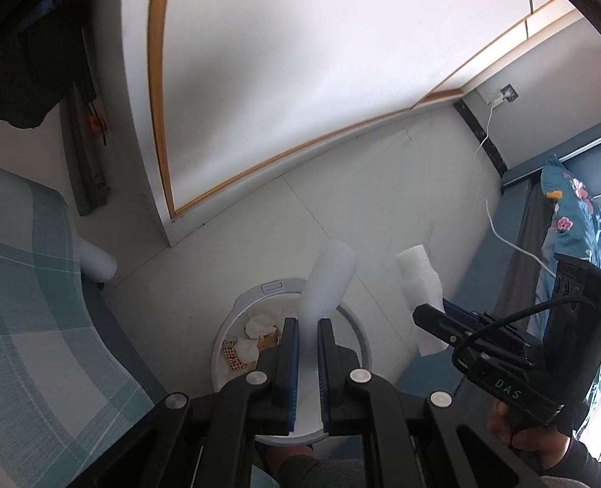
1. how far apart the thicker foam block near [418, 280] and the white wardrobe door near [285, 81]
Use centimeters. A rough figure will do.
25 cm
2. how far apart the pale tiled floor near [390, 212] and the thin foam strip near [330, 280]
Use centimeters. A rough figure will do.
59 cm
3. how far apart the spot at [199, 170] and the spot at [250, 426]
Use centimeters. A rough figure will do.
31 cm
4. how far apart the spot at [433, 329] and the spot at [330, 307]
Use centimeters. A rough figure will do.
11 cm
